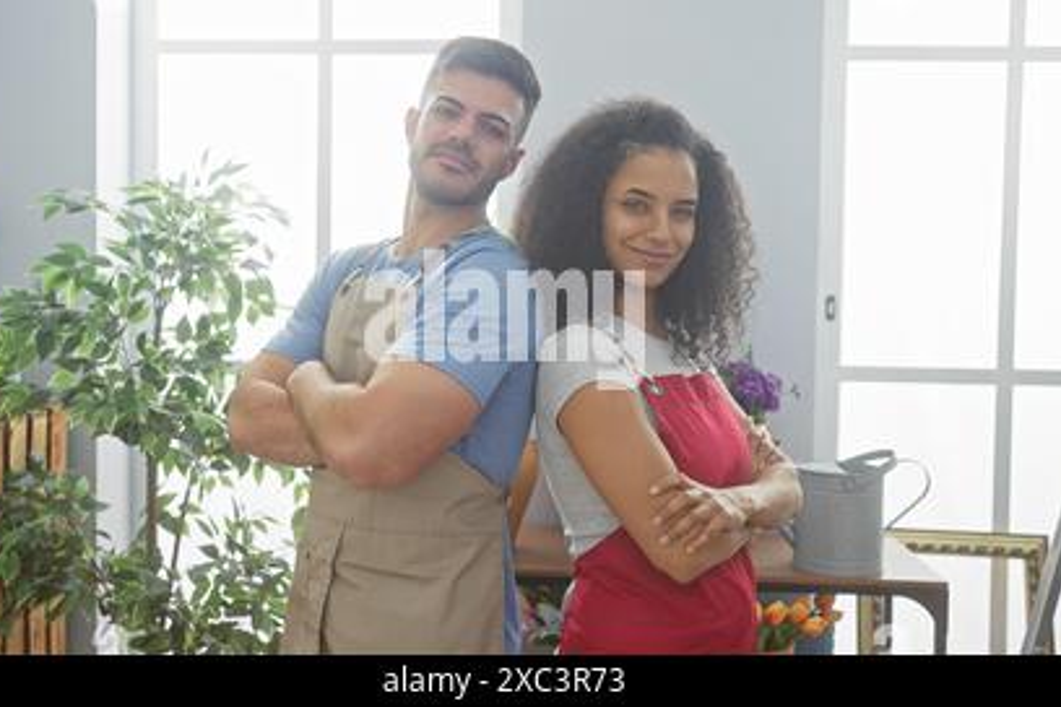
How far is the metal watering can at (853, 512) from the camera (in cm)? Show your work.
Opposite edges: (800, 483), (932, 483)
Physical size ≈ 17.6 cm
Size in the image = 932 - 800 = 132 px
Focal length ≈ 1240 px
Depth = focal length · physical size / size in the image = 1240 · 17.6 / 132 = 165.3 cm
